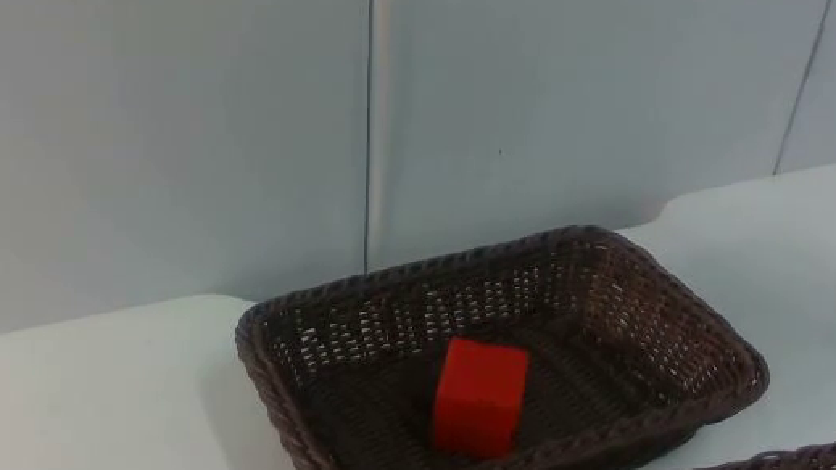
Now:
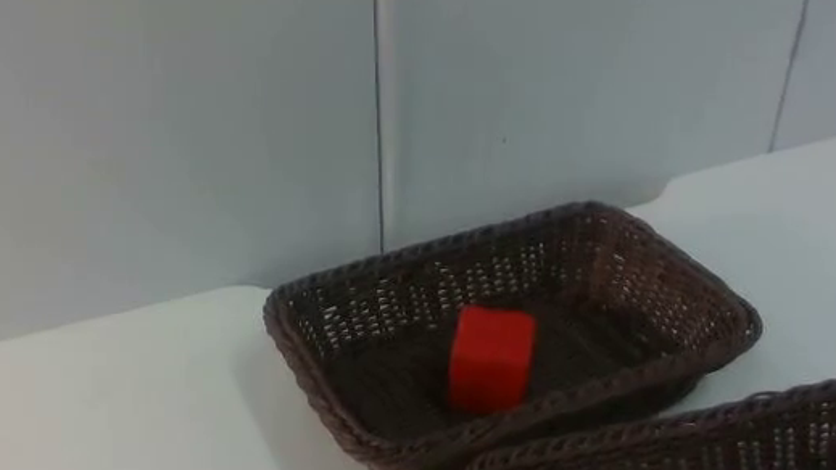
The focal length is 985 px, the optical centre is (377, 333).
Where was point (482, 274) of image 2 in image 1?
[472, 299]
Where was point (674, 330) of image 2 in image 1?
[673, 371]
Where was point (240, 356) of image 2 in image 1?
[209, 375]
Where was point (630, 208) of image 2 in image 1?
[630, 231]
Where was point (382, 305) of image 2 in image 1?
[364, 328]
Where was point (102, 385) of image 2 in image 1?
[57, 402]
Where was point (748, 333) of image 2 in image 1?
[754, 383]
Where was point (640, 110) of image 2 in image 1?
[644, 125]
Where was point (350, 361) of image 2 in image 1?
[327, 388]
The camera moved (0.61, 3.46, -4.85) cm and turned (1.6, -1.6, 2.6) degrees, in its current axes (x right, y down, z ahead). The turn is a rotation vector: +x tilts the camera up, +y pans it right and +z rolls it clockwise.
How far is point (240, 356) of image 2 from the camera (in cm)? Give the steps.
In image 1: (209, 375)
Lens distortion: small
With the camera's turn undone = (209, 375) rotated by (-1.6, 1.6, -2.6) degrees = (240, 409)
Disparity in y = 409 − 356 = 53 px
Pixels from centre = 409 − 333 = 76 px
Depth = (focal length × move down − pixels from centre × move ahead) ÷ disparity = (985 × 3.46 − 76 × (-4.85)) ÷ 53 = (3408.1 − (-368.6)) ÷ 53 = 3776.7 ÷ 53 = 71.3 cm
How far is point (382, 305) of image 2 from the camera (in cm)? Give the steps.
In image 1: (364, 328)
Lens distortion: small
With the camera's turn undone = (364, 328) rotated by (-1.6, 1.6, -2.6) degrees = (392, 355)
Disparity in y = 355 − 305 = 50 px
Pixels from centre = 355 − 333 = 22 px
Depth = (focal length × move down − pixels from centre × move ahead) ÷ disparity = (985 × 3.46 − 22 × (-4.85)) ÷ 50 = (3408.1 − (-106.7)) ÷ 50 = 3514.8 ÷ 50 = 70.3 cm
